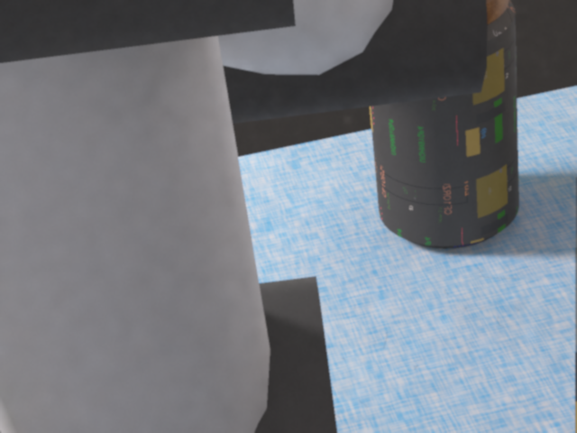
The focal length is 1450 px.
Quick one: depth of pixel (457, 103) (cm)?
approximately 73.2 centimetres
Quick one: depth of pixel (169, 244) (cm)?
approximately 31.1 centimetres
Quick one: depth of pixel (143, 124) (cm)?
approximately 28.2 centimetres
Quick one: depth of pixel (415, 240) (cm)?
approximately 78.6 centimetres
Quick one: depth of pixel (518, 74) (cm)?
approximately 122.7 centimetres
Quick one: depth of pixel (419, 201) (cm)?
approximately 76.9 centimetres
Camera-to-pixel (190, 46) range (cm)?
approximately 28.5 centimetres
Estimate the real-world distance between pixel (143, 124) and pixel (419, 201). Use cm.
approximately 49.7 centimetres
